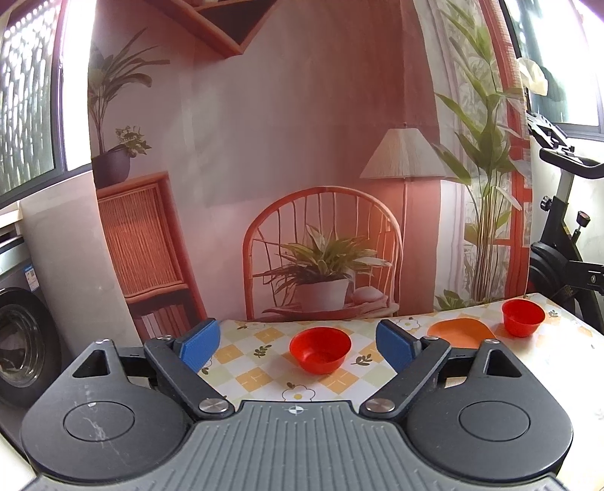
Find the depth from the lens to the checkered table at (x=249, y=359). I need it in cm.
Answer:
Roughly 57.3 centimeters
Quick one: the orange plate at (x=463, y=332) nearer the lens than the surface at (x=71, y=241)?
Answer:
Yes
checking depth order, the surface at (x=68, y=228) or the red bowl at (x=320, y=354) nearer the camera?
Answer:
The red bowl at (x=320, y=354)
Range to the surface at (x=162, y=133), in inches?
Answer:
Roughly 21.4 inches
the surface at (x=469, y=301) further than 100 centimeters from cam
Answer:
No
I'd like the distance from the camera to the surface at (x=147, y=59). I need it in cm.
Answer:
Roughly 47.4 centimeters
